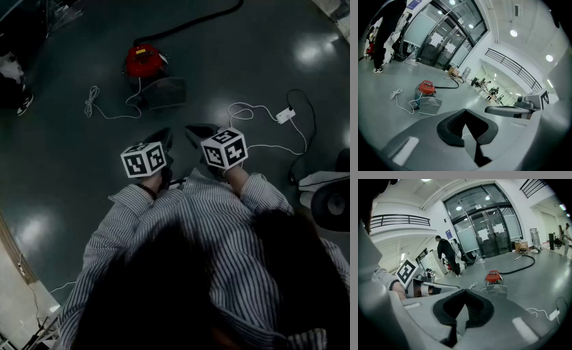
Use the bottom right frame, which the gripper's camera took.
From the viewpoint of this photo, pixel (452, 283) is 169 cm away.
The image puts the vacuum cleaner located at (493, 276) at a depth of 67 cm.
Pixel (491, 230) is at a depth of 209 cm.
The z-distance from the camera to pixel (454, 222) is 231 cm.
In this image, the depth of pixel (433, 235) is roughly 230 cm.
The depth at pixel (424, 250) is 369 cm.
